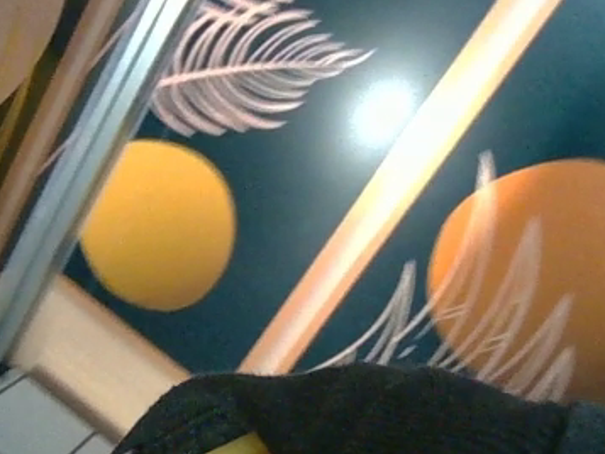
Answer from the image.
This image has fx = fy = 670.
The distance between the lens and pixel (231, 36) is 0.609 meters.
A string stretched from pixel (436, 70) to pixel (246, 155) would measure 0.191 meters.
Pixel (63, 359) has a depth from the camera of 0.746 meters.
